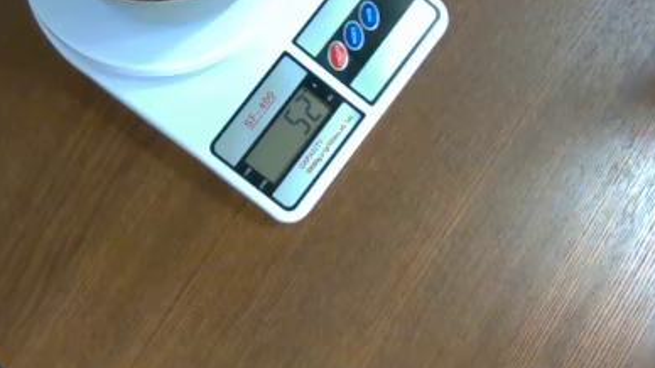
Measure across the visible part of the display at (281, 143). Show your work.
Physical size ≈ 5.1 cm
Opposite edges: (259, 173), (317, 98)
Size in the image = √((317 − 259)² + (173 − 98)²) = 95 px
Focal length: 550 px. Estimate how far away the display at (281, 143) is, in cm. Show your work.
Distance from the camera = focal length × physical size ÷ size in the image = 550 × 5.1 ÷ 95 = 29.5 cm
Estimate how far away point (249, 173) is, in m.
0.29
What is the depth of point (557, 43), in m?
0.32
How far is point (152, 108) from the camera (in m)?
0.29
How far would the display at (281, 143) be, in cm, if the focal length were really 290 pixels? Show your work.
Distance from the camera = focal length × physical size ÷ size in the image = 290 × 5.1 ÷ 95 = 15.6 cm
